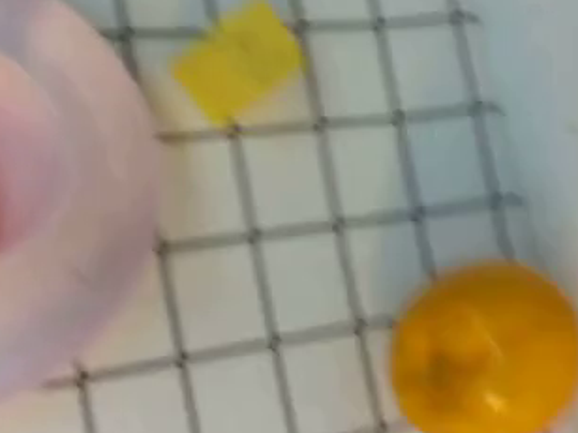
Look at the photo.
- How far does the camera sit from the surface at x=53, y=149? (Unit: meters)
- 0.439 meters
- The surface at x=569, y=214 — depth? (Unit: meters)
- 0.485 meters
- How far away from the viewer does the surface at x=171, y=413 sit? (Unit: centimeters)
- 43.5 centimeters
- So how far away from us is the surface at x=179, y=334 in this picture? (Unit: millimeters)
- 444 millimeters
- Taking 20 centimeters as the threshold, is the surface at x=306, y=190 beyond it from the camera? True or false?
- true
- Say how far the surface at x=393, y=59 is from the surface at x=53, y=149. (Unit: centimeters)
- 16.3 centimeters
